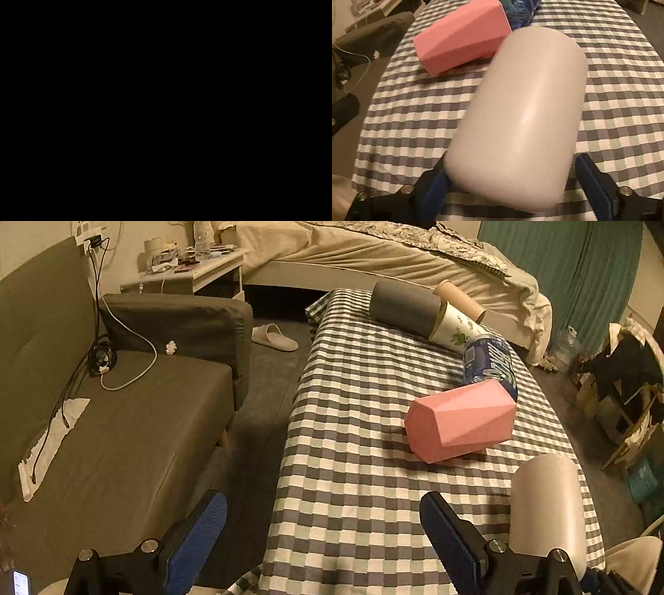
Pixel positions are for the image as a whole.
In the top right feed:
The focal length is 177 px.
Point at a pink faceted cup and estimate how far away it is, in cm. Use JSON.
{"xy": [463, 37], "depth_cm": 15.2}
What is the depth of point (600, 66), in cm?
17.1
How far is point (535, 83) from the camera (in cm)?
8.6
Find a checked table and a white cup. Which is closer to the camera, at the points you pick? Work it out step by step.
Checked table: pixel (626, 97), depth ≈ 14.9 cm
White cup: pixel (522, 120), depth ≈ 7.8 cm
Depths: 7.8 < 14.9
Answer: white cup
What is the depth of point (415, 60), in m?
0.206
